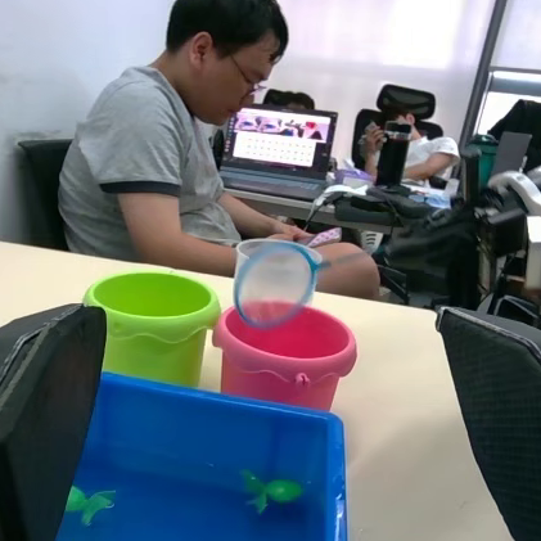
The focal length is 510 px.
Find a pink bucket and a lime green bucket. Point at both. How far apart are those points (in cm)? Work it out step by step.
Pink bucket: pixel (292, 364), depth: about 37.9 cm
Lime green bucket: pixel (147, 323), depth: about 41.2 cm
Difference in the image plane: about 11.9 cm
Depth difference = 41.2 - 37.9 = 3.3 cm
Distance = sqrt(difference in the image plane^2 + depth difference^2) = sqrt(11.9^2 + 3.3^2) = 12.3 cm
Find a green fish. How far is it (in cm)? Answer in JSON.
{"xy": [283, 492], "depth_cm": 33.3}
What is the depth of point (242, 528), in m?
0.316
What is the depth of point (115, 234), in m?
1.000
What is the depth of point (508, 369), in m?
0.076
